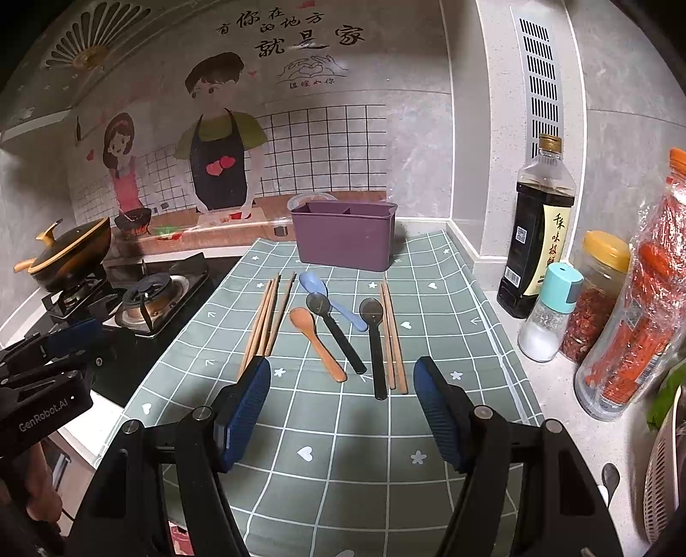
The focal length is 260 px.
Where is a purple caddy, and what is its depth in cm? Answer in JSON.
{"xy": [345, 240], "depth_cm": 45.8}
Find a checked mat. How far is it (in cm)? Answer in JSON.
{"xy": [369, 432], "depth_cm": 21.6}
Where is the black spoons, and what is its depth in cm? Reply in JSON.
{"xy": [375, 347], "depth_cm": 31.0}
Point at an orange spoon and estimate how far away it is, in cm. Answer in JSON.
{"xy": [317, 342], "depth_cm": 31.8}
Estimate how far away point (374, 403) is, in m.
0.243
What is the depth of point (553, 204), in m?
0.236
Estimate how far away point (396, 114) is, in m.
0.440
